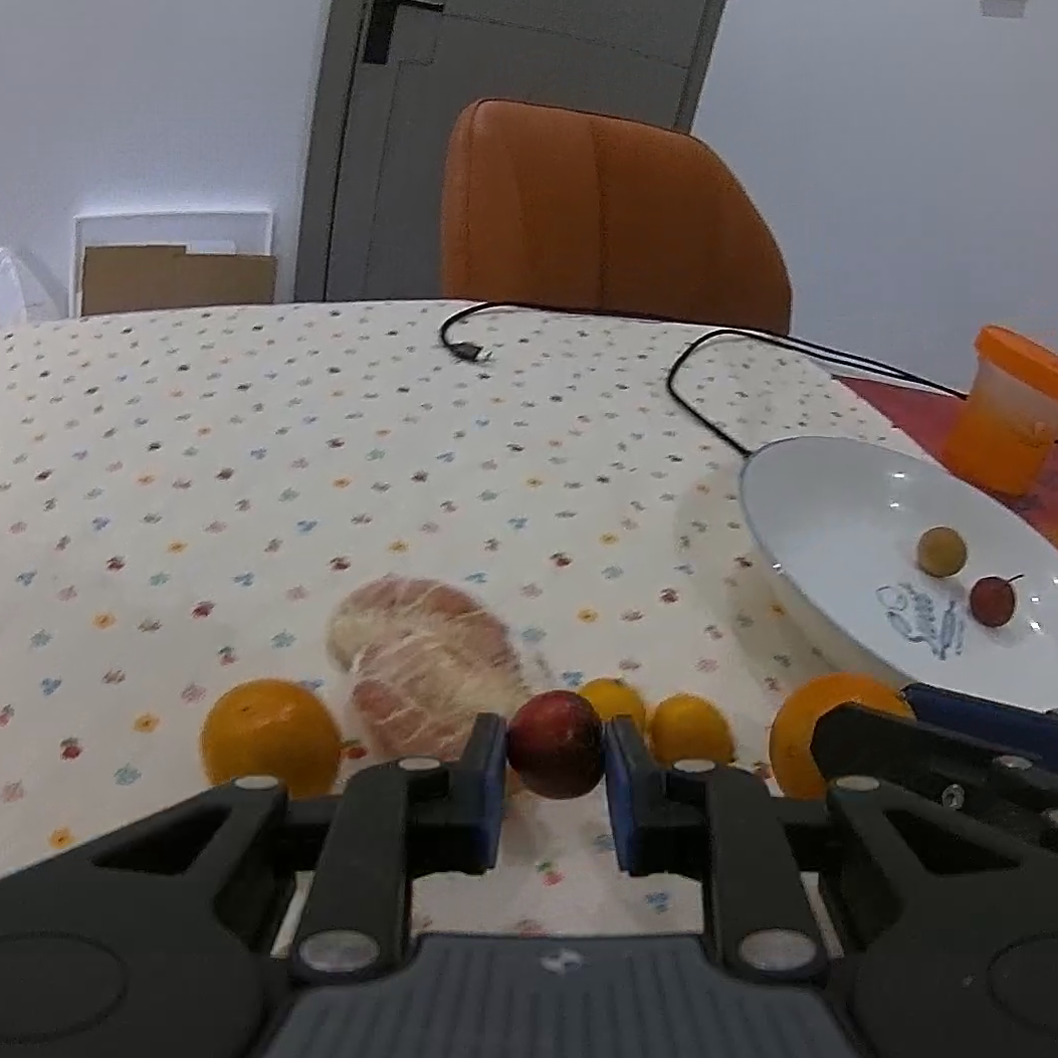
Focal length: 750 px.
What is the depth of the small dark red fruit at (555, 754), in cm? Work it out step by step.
Physical size: about 2.1 cm
Opposite edges: (555, 690), (555, 798)
Size in pixels = 798 - 690 = 108 px
Distance from the camera = focal length * physical size / size in pixels = 750 * 2.1 / 108 = 14.6 cm
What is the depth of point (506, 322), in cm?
51.6
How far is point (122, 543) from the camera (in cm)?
25.8
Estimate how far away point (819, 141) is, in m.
1.21
